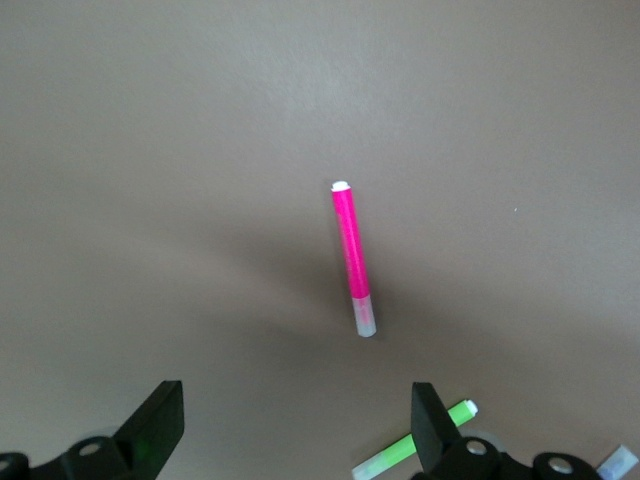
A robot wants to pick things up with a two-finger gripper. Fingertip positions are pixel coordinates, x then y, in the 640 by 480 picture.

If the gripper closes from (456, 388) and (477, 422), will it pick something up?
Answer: Yes

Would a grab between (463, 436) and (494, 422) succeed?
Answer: No

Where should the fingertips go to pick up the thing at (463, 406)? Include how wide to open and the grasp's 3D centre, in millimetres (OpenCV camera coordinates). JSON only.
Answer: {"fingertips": [[454, 388], [474, 425]], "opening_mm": 45, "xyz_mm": [130, 150, 354]}

